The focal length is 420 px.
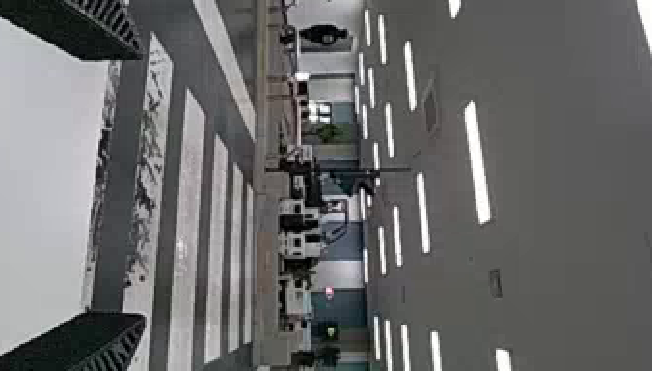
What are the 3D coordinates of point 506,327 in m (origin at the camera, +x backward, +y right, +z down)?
(-3.807, 1.593, 1.261)

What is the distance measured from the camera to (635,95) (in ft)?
7.26

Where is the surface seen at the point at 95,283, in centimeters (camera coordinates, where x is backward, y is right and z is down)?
(-192.9, -110.2, 46.6)

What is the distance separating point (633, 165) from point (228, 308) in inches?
153.32

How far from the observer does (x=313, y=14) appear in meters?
12.36

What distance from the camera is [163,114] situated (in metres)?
2.84

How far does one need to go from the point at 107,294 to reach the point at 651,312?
2.71m

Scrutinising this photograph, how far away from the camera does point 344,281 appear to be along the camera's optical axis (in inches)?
547.88

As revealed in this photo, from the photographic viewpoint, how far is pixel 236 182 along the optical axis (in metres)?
5.31

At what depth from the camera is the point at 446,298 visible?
18.373 ft

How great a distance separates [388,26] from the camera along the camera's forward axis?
9.03 m

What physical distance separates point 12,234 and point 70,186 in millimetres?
118

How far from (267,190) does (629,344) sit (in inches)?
208.22

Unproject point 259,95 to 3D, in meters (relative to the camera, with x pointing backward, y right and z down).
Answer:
(-6.996, -1.133, -1.512)

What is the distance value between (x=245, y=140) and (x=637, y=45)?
4712 millimetres

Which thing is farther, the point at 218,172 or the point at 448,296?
the point at 448,296

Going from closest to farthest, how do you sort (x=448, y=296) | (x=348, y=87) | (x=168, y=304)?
1. (x=168, y=304)
2. (x=448, y=296)
3. (x=348, y=87)

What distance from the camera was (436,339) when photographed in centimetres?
606.0

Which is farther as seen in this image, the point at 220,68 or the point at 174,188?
the point at 220,68

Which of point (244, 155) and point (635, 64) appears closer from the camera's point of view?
point (635, 64)

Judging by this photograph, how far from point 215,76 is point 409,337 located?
6046mm

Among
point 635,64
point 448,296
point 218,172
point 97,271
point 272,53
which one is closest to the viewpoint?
point 97,271

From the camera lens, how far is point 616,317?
2407mm
